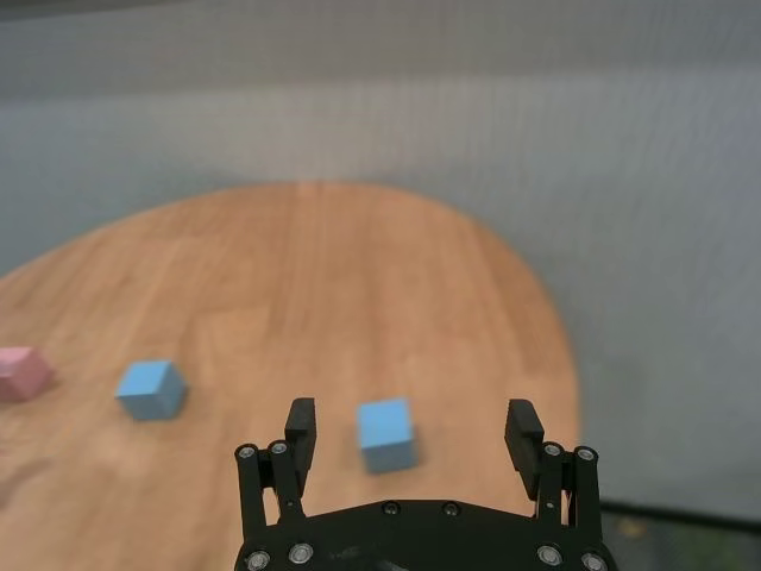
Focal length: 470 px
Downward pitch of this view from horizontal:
39 degrees
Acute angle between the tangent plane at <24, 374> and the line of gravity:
1 degree
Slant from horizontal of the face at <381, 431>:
1 degree
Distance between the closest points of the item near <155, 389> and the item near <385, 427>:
0.142 metres
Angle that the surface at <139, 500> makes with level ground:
0 degrees
